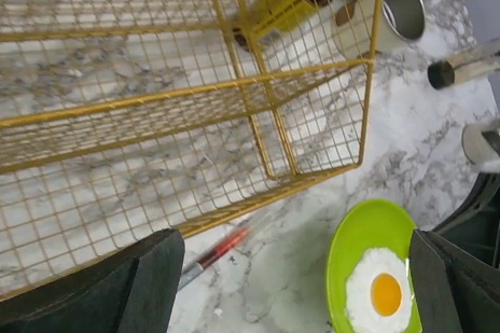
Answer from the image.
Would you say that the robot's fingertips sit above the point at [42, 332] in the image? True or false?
True.
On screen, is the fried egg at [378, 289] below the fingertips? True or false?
True.
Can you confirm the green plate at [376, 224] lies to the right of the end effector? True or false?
true
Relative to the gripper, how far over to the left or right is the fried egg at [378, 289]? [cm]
Close to 6.8 centimetres to the right.
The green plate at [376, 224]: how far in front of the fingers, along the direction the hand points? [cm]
Close to 15.5 centimetres.
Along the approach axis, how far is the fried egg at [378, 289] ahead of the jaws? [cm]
Approximately 10.0 centimetres.
